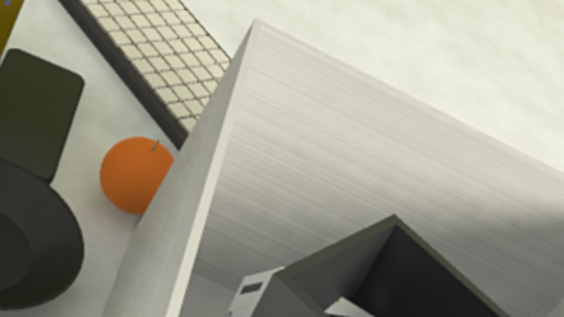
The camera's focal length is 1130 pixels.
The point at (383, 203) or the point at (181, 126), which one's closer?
the point at (383, 203)
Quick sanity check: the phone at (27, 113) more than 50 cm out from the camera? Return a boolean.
true
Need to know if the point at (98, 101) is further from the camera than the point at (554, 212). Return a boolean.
true
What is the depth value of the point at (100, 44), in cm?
about 100.8 cm
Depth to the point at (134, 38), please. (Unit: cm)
about 102.5 cm
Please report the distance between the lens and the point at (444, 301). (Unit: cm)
about 64.6 cm
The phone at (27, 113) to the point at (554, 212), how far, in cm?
about 41.0 cm
